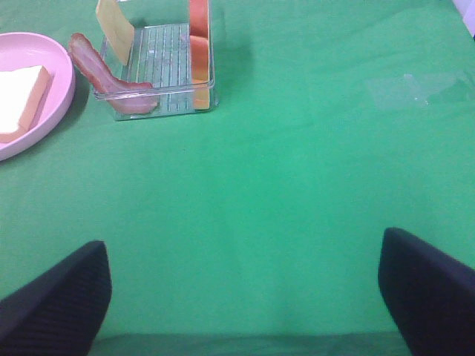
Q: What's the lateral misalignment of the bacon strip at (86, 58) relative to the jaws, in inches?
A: It's 5.9 inches to the left.
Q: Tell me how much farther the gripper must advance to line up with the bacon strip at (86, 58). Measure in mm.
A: 304 millimeters in the pointing direction.
